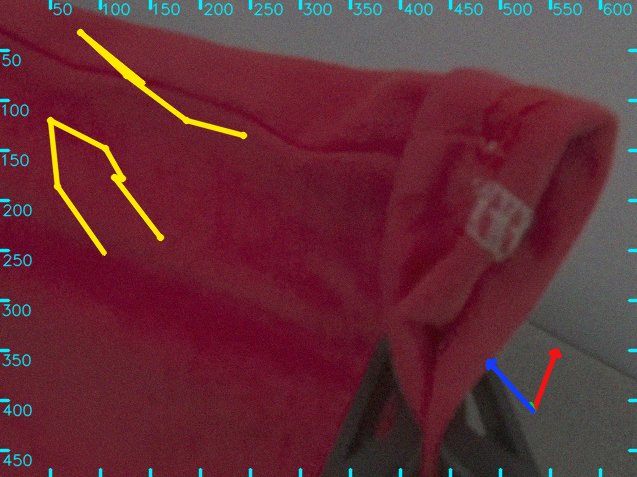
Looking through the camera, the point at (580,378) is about 38.0 cm away.
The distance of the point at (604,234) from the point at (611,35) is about 17.0 cm.
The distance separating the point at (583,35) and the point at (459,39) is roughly 7.7 cm.
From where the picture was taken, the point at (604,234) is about 49.4 cm away.
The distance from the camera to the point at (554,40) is 39.5 cm.
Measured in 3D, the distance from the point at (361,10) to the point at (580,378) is 26.2 cm.
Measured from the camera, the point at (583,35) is 38.3 cm away.
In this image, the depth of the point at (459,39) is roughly 42.8 cm.
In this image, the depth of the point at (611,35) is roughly 37.4 cm.
